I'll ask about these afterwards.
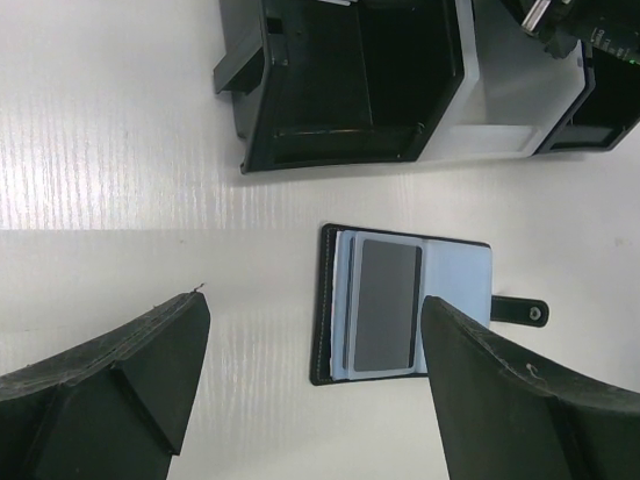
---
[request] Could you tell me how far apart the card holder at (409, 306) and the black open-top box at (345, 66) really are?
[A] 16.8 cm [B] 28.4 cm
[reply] [A]
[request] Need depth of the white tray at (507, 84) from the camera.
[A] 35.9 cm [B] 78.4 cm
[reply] [A]
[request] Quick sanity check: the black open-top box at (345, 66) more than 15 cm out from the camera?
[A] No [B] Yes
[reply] [B]
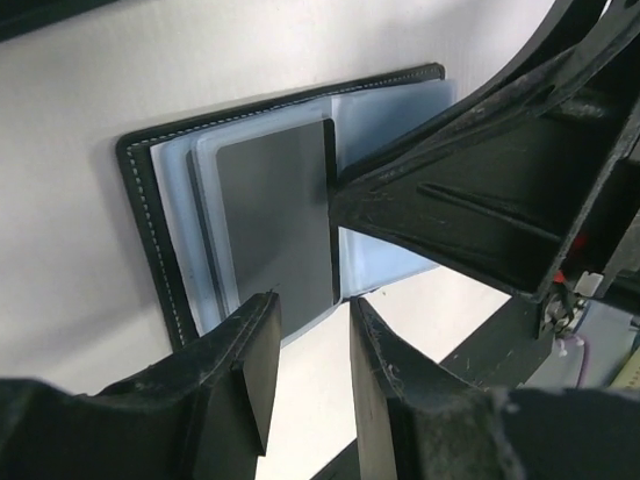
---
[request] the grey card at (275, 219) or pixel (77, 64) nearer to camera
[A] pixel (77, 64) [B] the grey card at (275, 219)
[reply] [A]
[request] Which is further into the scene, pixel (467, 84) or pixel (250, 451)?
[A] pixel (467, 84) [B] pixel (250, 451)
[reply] [A]
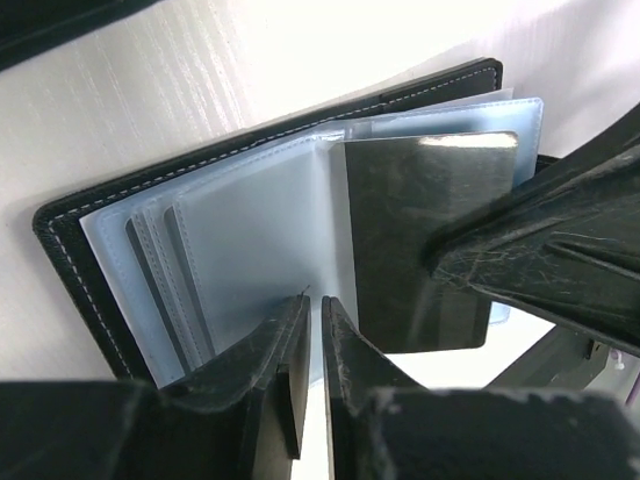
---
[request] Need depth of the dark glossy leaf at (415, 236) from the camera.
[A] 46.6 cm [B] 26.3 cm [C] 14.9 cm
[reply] [C]
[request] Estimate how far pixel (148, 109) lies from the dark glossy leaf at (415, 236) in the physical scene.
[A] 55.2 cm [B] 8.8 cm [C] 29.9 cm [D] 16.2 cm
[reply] [B]
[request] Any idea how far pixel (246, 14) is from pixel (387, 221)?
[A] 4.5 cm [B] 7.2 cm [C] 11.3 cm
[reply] [B]
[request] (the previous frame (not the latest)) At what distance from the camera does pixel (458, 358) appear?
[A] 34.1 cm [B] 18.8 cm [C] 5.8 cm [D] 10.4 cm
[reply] [A]
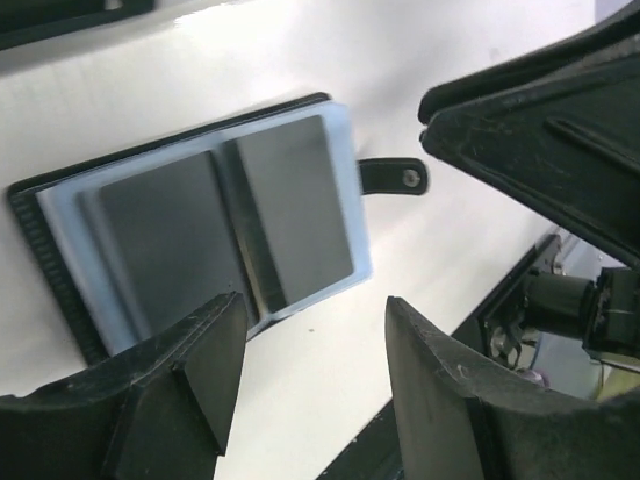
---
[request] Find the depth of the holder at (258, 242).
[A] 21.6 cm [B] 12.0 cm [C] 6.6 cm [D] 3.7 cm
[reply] [A]
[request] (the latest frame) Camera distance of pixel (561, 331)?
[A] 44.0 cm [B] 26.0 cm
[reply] [A]
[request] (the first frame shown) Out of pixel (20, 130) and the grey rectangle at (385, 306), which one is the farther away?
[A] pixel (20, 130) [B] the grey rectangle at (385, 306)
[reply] [B]
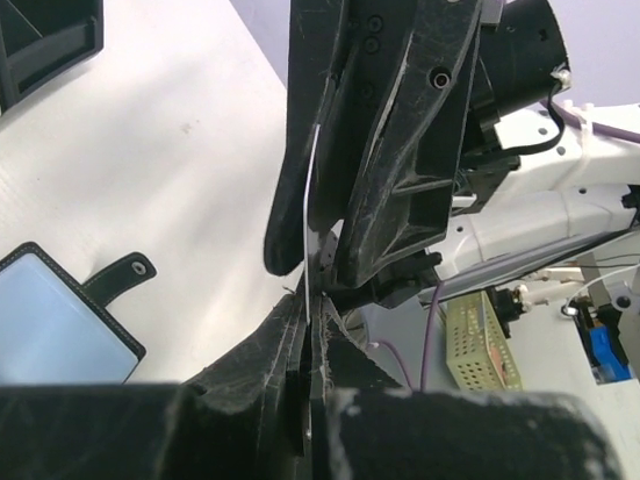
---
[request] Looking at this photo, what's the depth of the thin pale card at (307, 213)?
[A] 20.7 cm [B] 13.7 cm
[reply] [B]
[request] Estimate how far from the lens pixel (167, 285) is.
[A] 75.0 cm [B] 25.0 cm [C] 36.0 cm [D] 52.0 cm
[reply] [C]
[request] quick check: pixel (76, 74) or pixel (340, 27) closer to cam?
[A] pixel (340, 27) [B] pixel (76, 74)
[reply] [A]
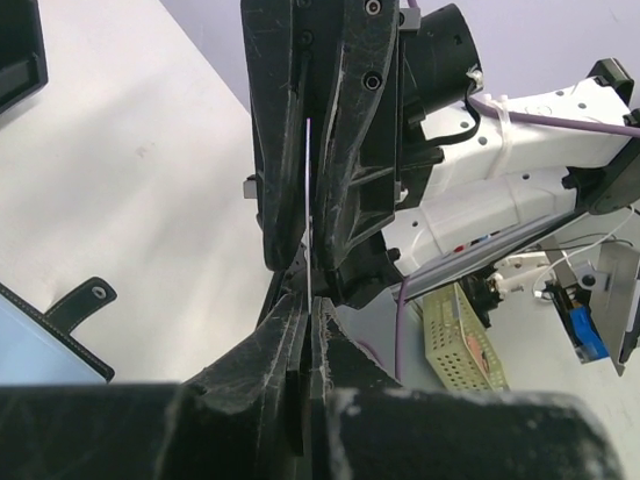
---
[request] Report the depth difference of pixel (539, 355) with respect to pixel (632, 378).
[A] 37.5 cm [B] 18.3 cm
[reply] [A]
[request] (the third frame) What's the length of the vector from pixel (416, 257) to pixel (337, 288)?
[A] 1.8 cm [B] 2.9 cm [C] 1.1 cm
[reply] [B]
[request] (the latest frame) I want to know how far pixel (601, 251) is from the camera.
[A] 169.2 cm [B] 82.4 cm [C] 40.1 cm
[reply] [B]
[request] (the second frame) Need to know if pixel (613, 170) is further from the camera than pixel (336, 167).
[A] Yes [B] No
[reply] [B]
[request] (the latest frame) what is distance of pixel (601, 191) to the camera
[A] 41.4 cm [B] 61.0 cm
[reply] [A]
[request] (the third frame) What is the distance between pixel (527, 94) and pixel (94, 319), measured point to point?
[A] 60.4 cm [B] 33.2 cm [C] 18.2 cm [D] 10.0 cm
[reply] [C]
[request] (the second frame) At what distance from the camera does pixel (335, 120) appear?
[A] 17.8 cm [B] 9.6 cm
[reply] [A]
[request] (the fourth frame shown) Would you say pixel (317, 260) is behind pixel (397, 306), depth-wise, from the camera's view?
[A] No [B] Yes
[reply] [B]
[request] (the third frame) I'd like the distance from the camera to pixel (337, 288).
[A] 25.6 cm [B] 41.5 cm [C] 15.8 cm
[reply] [C]
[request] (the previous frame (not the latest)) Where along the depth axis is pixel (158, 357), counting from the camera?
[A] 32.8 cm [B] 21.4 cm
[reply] [A]
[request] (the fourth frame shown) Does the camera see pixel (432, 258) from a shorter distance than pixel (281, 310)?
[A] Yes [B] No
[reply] [B]
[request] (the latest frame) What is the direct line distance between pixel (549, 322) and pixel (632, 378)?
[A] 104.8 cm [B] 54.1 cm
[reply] [B]
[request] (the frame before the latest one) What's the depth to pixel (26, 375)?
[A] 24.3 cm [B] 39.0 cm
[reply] [A]
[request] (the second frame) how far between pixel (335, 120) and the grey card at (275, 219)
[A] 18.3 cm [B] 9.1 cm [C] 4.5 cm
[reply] [C]
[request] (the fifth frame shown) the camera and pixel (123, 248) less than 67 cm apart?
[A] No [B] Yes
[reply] [B]
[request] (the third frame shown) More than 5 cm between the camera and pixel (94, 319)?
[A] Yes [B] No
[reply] [A]
